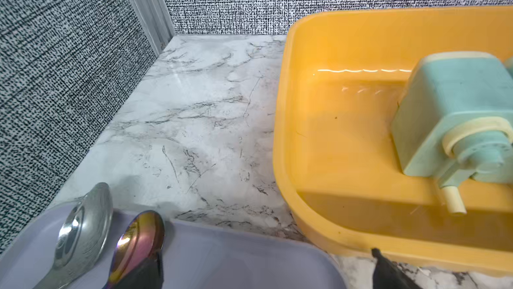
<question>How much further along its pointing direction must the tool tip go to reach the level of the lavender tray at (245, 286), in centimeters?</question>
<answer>3.1 cm</answer>
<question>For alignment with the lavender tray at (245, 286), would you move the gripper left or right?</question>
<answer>left</answer>
